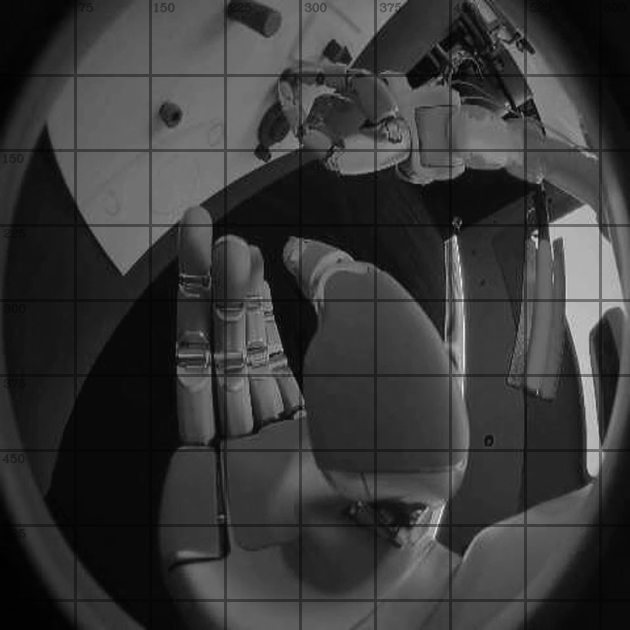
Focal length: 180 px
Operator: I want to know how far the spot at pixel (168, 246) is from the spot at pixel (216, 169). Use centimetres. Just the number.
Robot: 11.3
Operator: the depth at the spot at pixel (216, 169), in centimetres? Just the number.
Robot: 17.9
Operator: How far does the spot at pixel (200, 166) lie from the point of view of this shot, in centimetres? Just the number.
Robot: 15.1
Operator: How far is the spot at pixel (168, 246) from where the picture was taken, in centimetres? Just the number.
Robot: 20.2
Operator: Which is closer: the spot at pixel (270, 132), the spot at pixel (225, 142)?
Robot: spot at pixel (225, 142)
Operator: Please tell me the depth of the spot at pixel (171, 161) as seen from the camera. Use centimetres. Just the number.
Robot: 11.0
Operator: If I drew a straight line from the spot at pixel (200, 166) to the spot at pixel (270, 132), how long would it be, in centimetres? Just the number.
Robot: 10.6
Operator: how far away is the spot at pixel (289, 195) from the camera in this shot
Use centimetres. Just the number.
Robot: 42.6
